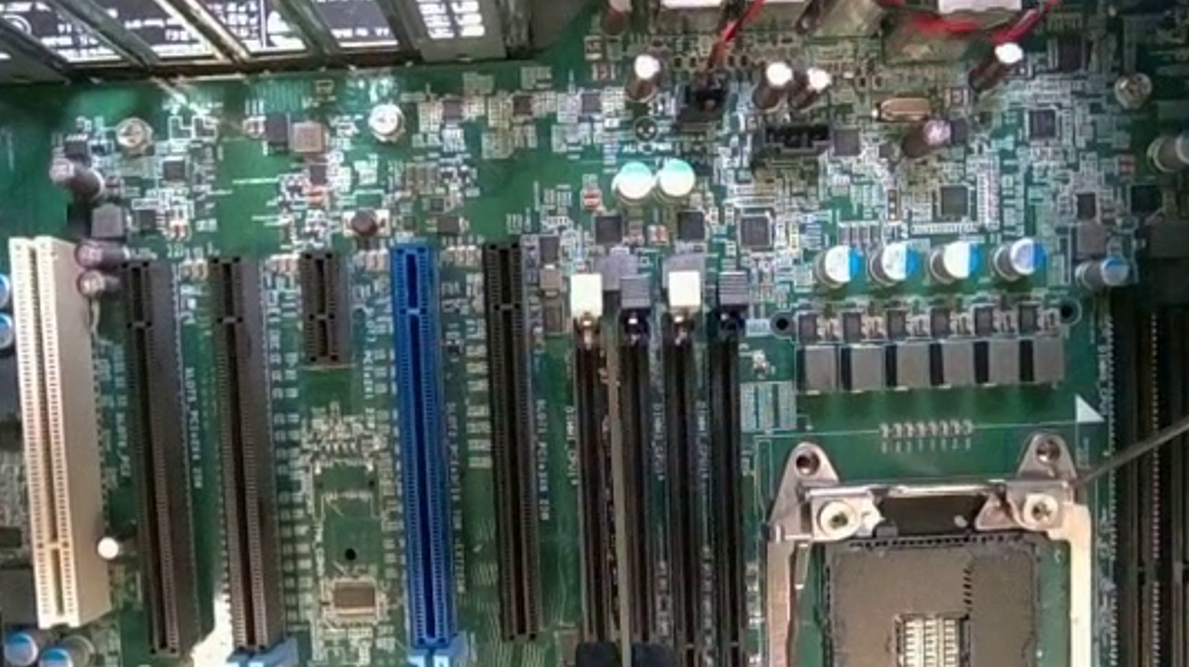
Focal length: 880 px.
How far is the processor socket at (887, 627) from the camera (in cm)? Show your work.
Real span ≈ 7.8 cm
Edge pixels: (765, 632), (1092, 621)
Span in pixels = √((1092 - 765)² + (632 - 621)²) = 327 px
Distance from the camera = focal length × real span / span in pixels = 880 × 7.8 / 327 = 21.0 cm
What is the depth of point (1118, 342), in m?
0.202
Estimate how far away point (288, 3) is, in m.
0.173
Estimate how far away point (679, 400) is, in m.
0.200
